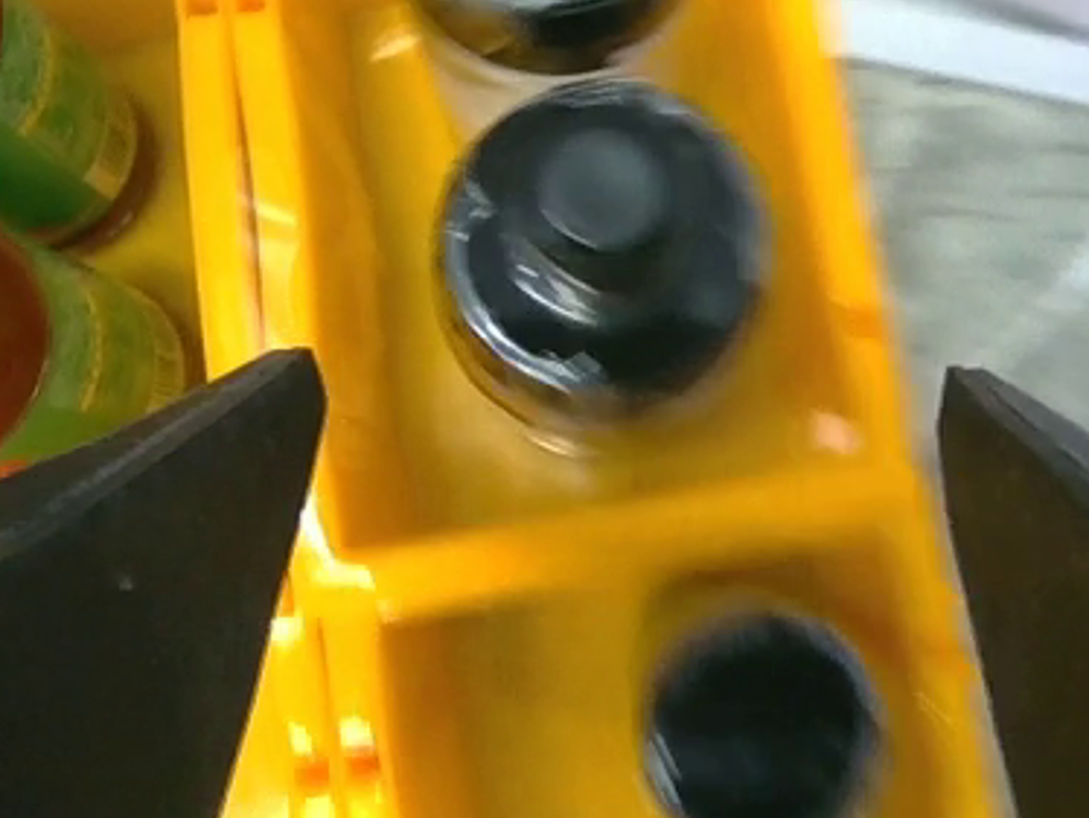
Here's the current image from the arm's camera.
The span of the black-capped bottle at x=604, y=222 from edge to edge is 5.6 centimetres.
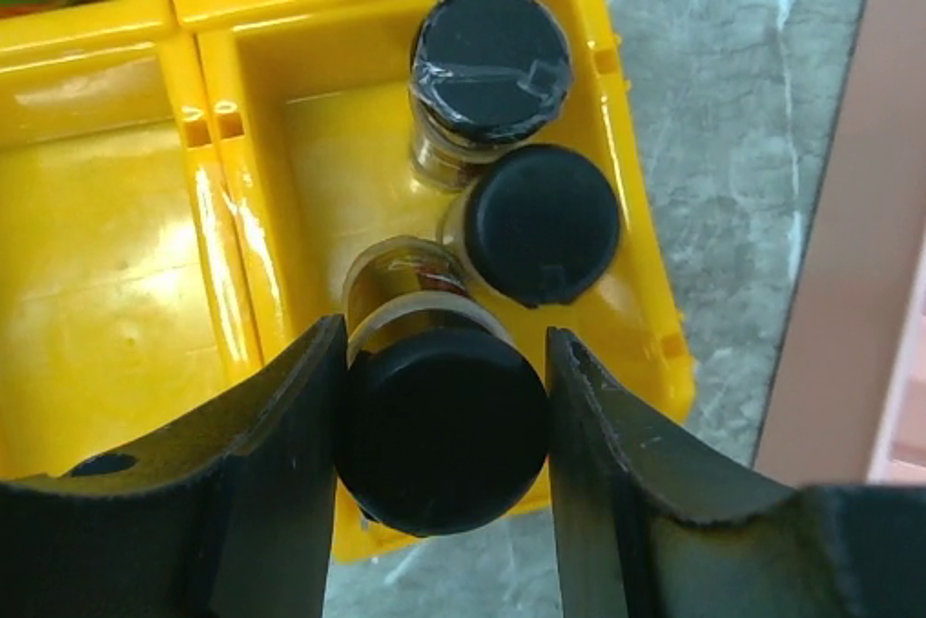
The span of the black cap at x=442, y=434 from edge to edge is 3.8 centimetres.
